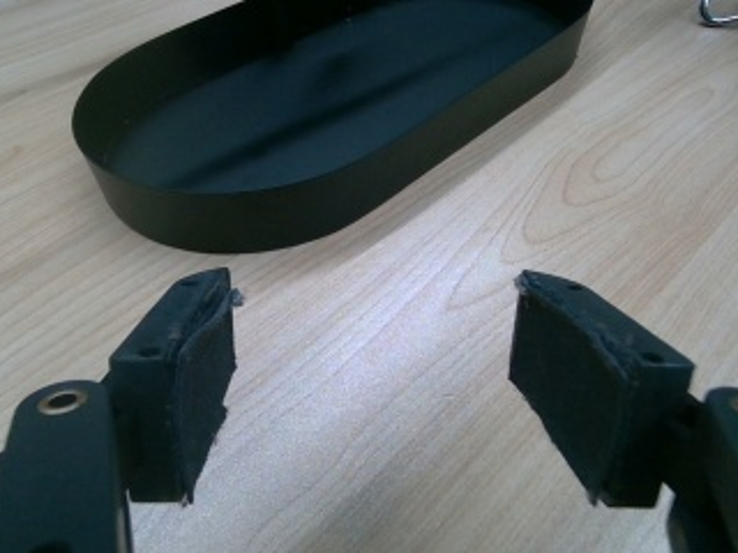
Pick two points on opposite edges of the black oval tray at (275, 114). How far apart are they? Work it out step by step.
Actual size ≈ 18.6 cm
Edges: (74, 126), (490, 126)
Size in pixels = 490 − 74 = 416 px
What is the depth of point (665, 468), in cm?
6.9
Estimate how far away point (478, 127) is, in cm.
23.3
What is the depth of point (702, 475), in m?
0.063
